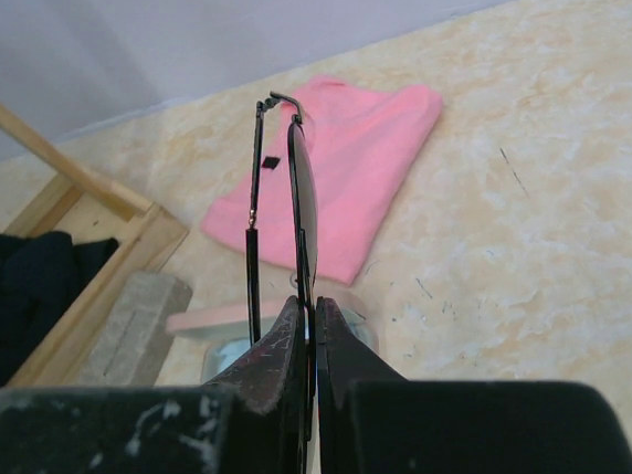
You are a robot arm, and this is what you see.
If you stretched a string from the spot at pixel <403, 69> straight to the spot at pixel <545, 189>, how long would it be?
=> 0.246 m.
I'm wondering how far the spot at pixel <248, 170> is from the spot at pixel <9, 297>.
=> 0.299 m.
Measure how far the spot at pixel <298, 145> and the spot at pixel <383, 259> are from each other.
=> 0.277 m.
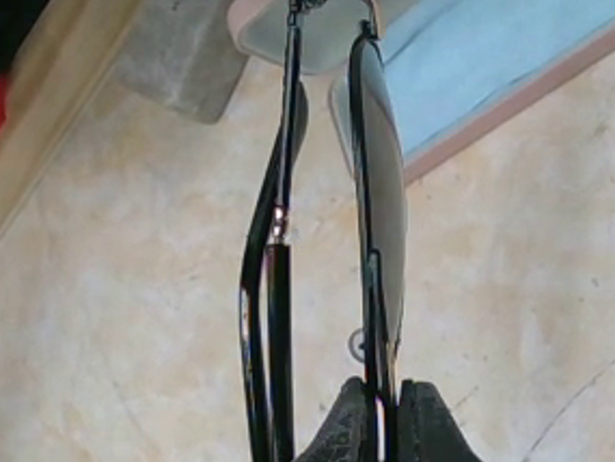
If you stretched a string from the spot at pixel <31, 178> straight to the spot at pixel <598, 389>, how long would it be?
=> 0.416 m.
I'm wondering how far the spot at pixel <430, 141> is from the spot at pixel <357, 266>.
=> 0.066 m.
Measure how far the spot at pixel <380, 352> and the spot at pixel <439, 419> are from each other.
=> 0.021 m.
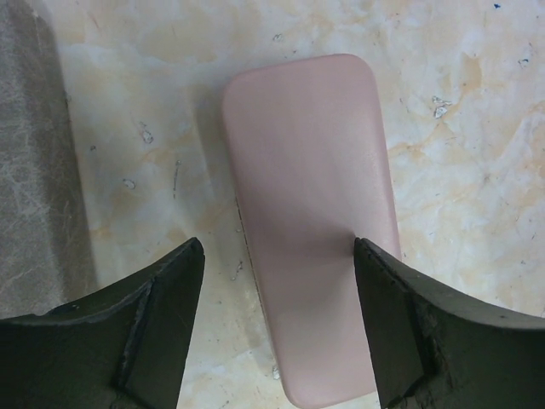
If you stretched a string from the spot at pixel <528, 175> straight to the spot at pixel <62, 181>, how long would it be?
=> 0.247 m.
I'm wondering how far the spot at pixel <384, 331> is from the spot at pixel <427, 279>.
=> 0.022 m.
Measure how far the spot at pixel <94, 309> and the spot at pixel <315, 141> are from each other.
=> 0.101 m.
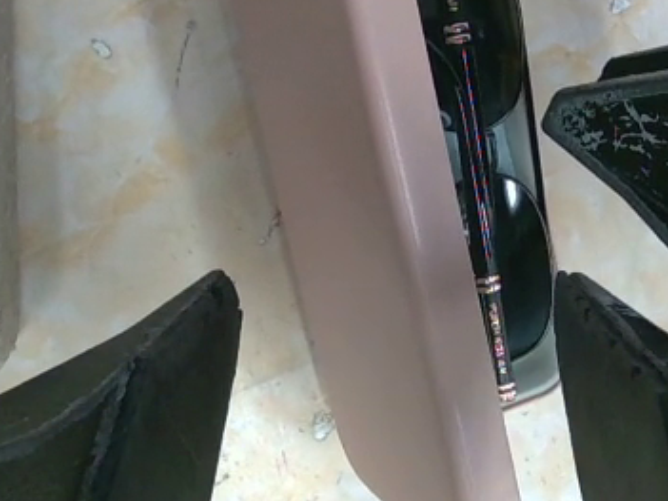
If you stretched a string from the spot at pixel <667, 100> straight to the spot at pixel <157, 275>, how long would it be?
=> 0.145 m.
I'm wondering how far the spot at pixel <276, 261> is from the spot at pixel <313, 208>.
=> 0.041 m.
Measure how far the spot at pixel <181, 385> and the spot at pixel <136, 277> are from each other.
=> 0.109 m.
